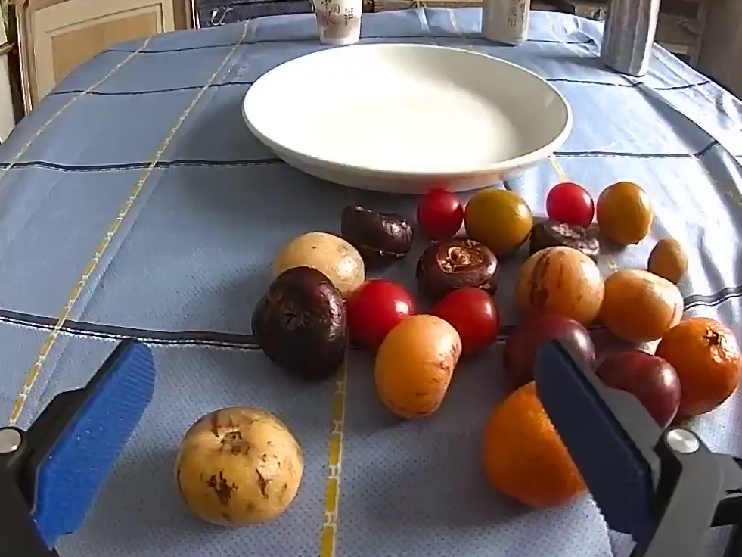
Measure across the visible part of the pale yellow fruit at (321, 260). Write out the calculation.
Actual size ≈ 4.3 cm
Edges: (281, 248), (365, 274)
Apparent size = √((365 - 281)² + (274 - 248)²) = 88 px
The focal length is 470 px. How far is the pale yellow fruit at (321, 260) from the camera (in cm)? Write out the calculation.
Depth = focal length · actual size / apparent size = 470 · 4.3 / 88 = 23.0 cm
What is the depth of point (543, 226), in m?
0.235
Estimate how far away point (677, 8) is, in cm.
123.3
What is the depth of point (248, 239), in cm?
27.4
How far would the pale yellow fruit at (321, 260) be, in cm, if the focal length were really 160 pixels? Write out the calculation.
Depth = focal length · actual size / apparent size = 160 · 4.3 / 88 = 7.8 cm
